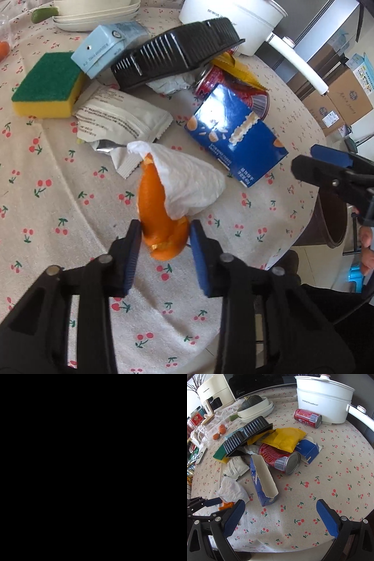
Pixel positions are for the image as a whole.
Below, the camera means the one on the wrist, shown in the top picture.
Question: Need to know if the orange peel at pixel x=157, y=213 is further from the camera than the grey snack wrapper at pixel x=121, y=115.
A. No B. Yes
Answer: A

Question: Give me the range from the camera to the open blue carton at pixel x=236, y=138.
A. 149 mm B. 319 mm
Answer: A

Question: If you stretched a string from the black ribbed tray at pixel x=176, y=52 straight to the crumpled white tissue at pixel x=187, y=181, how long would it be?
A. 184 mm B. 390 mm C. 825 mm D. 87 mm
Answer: D

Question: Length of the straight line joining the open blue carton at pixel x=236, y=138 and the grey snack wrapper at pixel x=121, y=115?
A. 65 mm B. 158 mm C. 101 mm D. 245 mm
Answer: C

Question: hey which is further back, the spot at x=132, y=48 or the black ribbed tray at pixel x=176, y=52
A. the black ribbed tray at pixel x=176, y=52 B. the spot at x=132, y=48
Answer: B

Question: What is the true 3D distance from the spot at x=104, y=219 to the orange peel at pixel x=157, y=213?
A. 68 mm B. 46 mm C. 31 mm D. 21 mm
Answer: B

